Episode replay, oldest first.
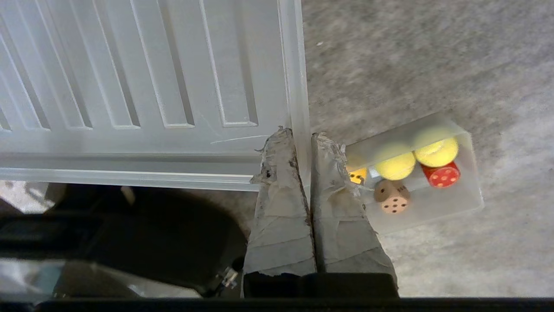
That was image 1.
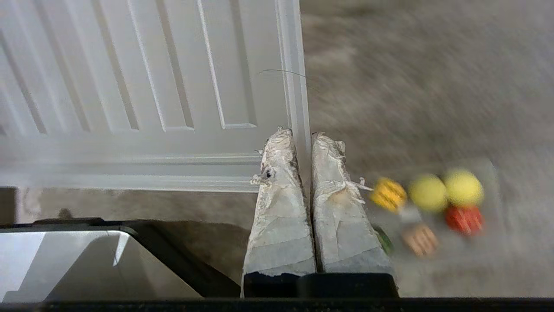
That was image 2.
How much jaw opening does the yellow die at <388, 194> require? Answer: About 6.7 cm
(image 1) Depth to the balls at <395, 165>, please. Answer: About 45.9 cm
